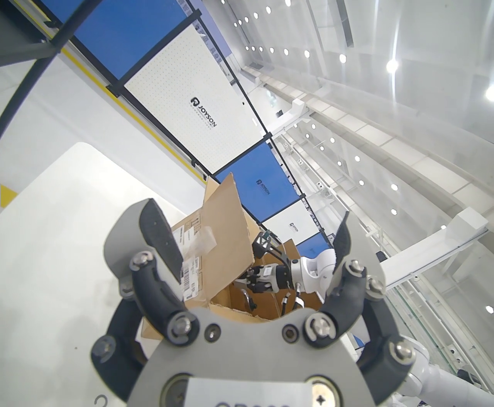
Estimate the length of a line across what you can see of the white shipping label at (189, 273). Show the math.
True size ~ 7.3 cm
Opposite edges: (189, 299), (190, 259)
Apparent size = sqrt((190 - 189)**2 + (299 - 259)**2) = 40 px
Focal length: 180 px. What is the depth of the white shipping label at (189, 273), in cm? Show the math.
Distance = focal length * true size / apparent size = 180 * 7.3 / 40 = 32.9 cm
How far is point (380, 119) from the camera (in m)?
5.862
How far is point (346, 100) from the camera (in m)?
6.544
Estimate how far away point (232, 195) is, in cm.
36.8
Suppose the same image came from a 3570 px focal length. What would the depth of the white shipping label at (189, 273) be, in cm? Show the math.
Distance = focal length * true size / apparent size = 3570 * 7.3 / 40 = 651.5 cm
